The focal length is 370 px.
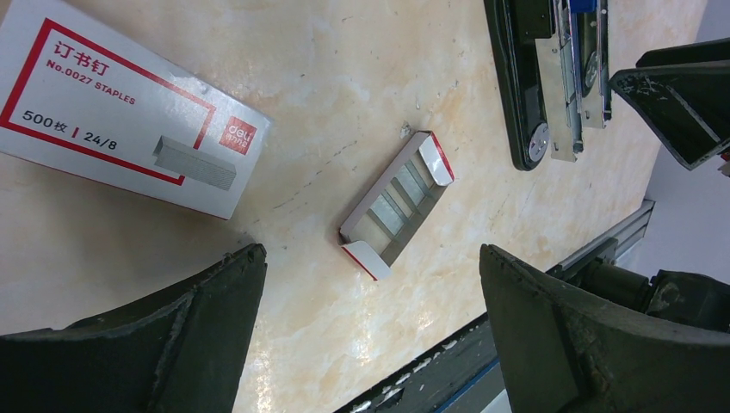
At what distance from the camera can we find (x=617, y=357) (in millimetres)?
67

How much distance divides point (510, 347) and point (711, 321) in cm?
38.8

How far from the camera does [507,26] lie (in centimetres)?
20.6

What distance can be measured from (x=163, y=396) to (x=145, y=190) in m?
0.059

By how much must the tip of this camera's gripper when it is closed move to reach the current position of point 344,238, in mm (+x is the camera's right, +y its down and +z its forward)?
(-13, -4, 30)

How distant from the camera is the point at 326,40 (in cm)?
14.5

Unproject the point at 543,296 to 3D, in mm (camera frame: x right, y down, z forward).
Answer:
(44, 23, 95)

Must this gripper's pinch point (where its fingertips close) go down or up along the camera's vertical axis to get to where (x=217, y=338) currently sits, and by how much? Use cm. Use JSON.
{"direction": "down", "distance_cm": 1.7}

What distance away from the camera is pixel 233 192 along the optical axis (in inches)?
4.98

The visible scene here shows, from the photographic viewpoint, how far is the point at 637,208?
608mm

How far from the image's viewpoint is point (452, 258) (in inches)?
10.14

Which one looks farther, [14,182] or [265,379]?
[265,379]

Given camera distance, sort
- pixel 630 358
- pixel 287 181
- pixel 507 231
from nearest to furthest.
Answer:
pixel 630 358
pixel 287 181
pixel 507 231

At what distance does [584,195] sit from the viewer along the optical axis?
0.406 m

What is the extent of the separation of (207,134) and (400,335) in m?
0.182

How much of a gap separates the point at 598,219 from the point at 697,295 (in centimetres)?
12.9

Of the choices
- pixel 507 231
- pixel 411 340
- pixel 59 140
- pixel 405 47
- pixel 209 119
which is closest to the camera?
pixel 59 140

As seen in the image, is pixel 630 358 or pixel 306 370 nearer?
pixel 630 358

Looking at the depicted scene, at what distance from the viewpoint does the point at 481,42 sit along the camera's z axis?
0.686ft

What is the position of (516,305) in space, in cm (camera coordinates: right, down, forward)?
(4.4, 3.0, 11.1)

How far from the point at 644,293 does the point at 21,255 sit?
525 millimetres

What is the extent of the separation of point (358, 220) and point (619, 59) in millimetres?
339

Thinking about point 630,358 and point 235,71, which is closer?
point 630,358

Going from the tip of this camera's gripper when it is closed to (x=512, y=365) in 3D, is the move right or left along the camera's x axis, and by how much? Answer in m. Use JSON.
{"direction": "right", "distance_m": 0.044}

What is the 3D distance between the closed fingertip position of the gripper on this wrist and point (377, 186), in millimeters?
45

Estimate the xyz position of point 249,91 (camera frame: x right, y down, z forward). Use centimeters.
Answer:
(-4.3, -4.1, 13.1)

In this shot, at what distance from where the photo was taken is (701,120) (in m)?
0.227
